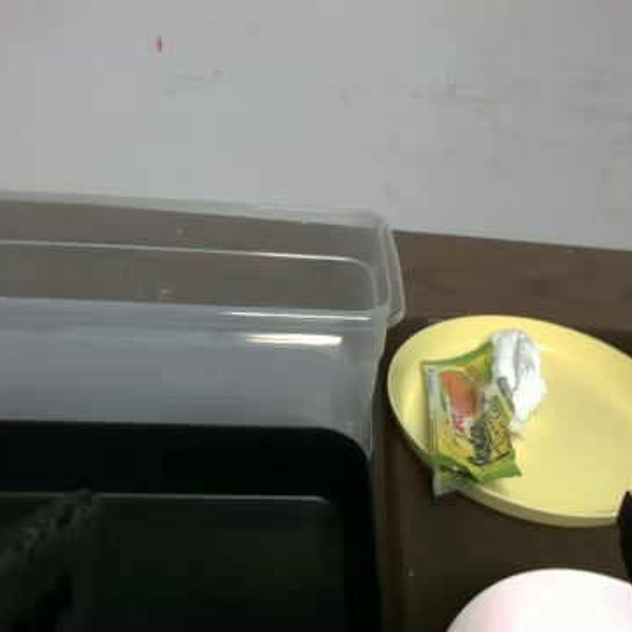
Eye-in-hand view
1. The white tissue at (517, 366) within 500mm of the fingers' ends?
Yes.
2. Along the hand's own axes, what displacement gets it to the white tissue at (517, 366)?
Right by 99mm, then down by 117mm, then forward by 245mm.
